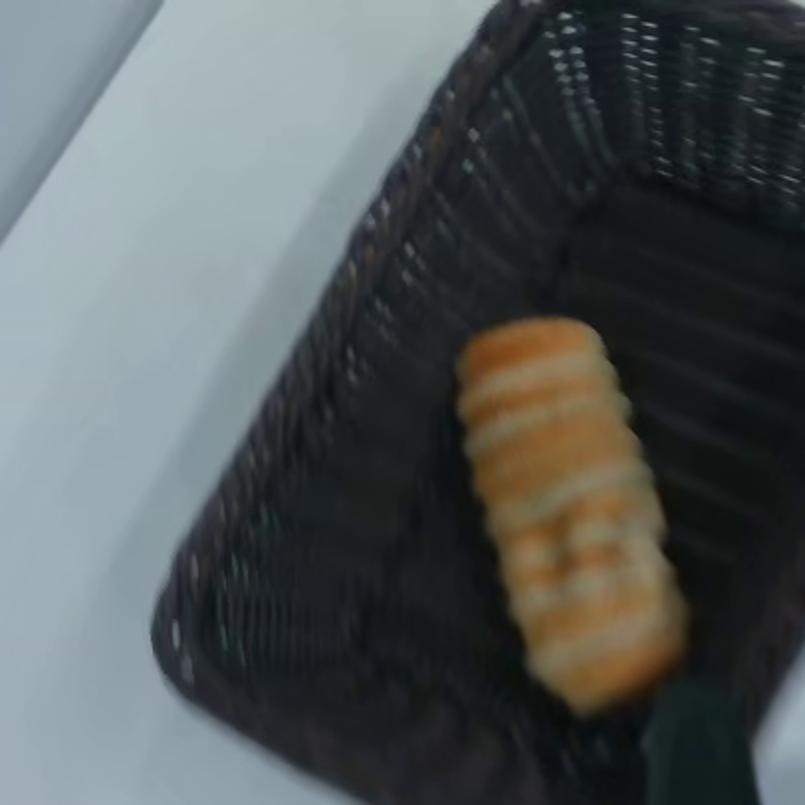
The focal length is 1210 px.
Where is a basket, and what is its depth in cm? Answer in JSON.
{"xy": [349, 558], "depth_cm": 49.0}
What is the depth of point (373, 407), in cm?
48.0
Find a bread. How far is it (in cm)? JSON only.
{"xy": [570, 516], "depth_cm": 45.1}
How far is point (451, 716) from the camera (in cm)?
47.2
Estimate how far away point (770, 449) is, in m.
0.499
